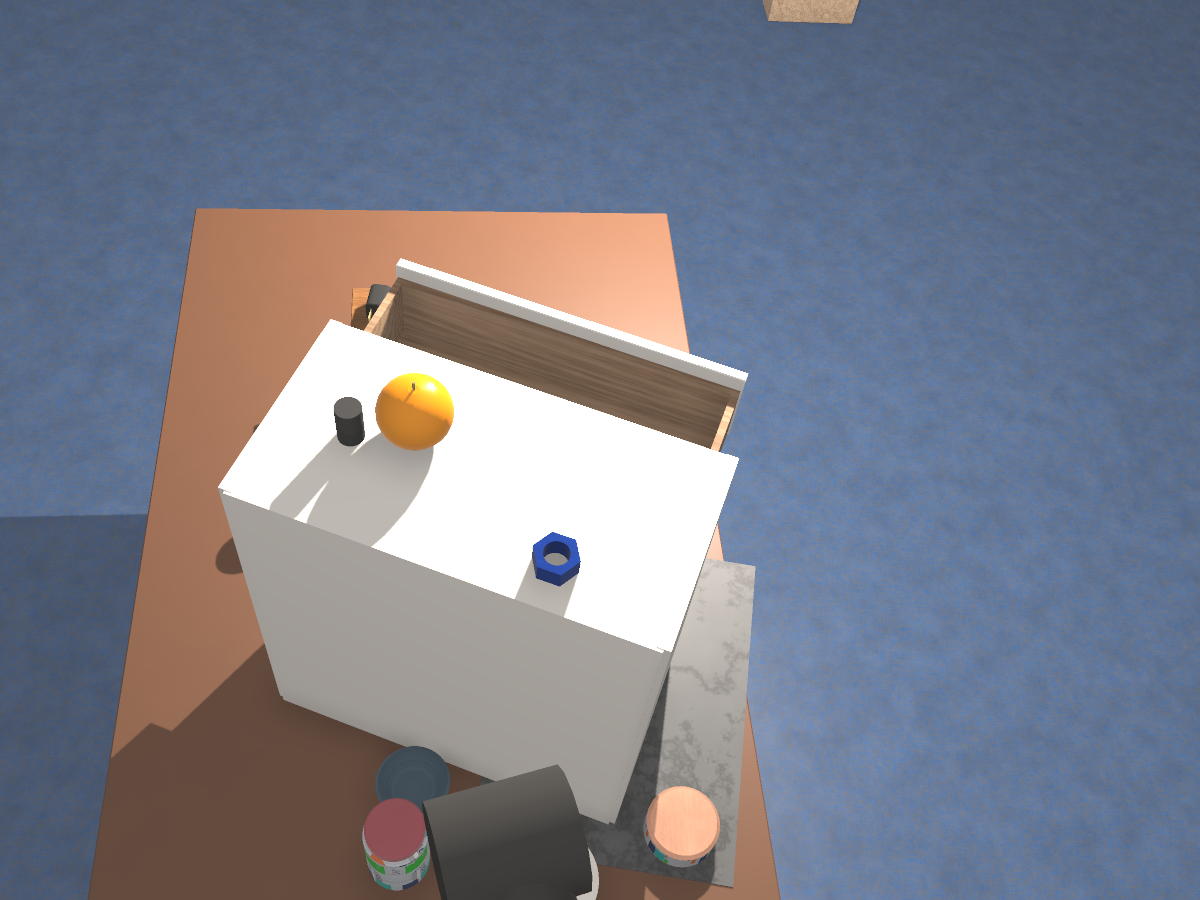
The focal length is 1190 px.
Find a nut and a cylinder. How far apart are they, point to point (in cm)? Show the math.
Nut: at (560, 547), depth ~ 104.8 cm
Cylinder: at (349, 421), depth ~ 107.0 cm
Offset in the image plane ~ 22.1 cm
Depth offset = 107.0 - 104.8 = 2.2 cm
Distance = sqrt(offset in the image plane**2 + depth offset**2) = sqrt(22.1**2 + 2.2**2) = 22.2 cm
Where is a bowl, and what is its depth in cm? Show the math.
Position in the image: (412, 776)
Opposite edges: (379, 769), (449, 786)
Span in the image = sqrt((449 - 379)**2 + (786 - 769)**2) = 72 px
Real span ~ 8.3 cm
Depth = focal length * real span / span in the image = 1190 * 8.3 / 72 = 137.2 cm
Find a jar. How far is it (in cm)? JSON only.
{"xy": [396, 844], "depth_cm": 123.1}
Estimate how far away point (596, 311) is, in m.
1.84
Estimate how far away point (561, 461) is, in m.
1.11
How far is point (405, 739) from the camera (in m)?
1.39
